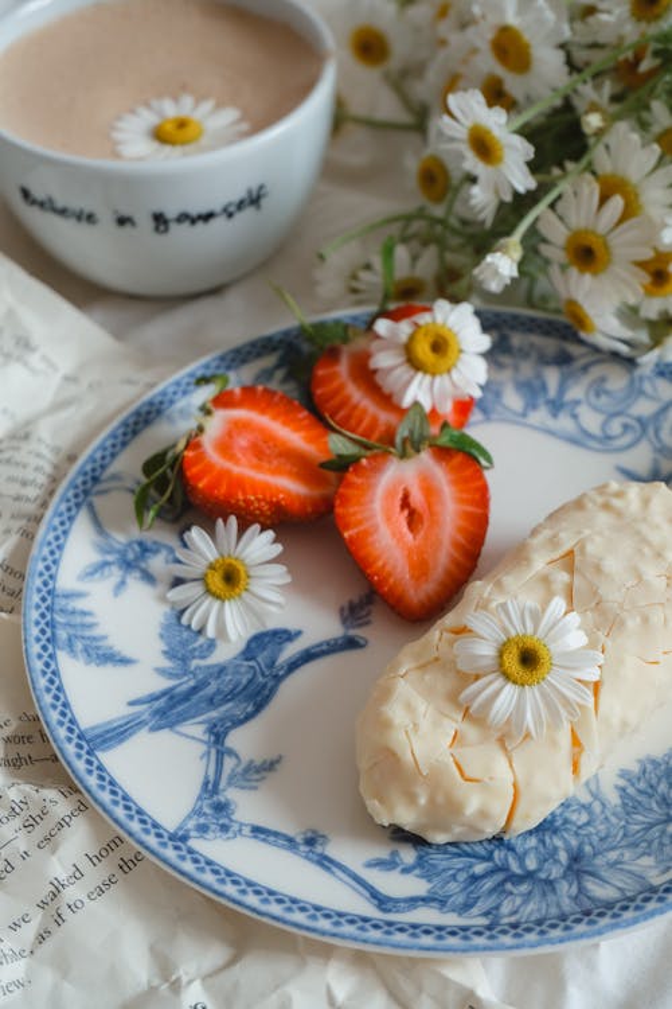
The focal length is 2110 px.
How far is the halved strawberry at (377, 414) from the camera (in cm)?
52.8
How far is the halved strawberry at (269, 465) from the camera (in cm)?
51.2
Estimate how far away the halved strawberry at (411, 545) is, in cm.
49.8
